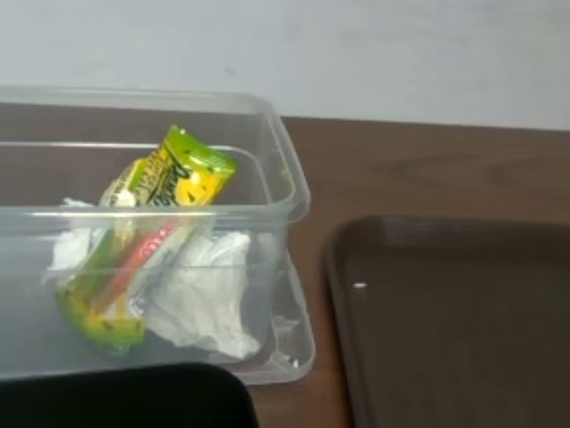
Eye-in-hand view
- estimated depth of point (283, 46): 0.582 metres
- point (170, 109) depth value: 0.378 metres
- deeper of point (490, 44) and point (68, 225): point (490, 44)
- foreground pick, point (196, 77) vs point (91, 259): point (91, 259)
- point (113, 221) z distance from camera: 0.274 metres
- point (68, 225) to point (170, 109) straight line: 0.128 metres
